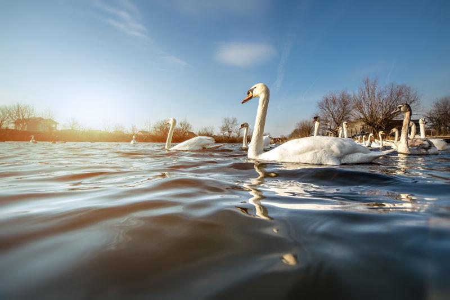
From where this photo was taken, how far away is the white swan seen at 304,144 (m)? Number only.

1.69

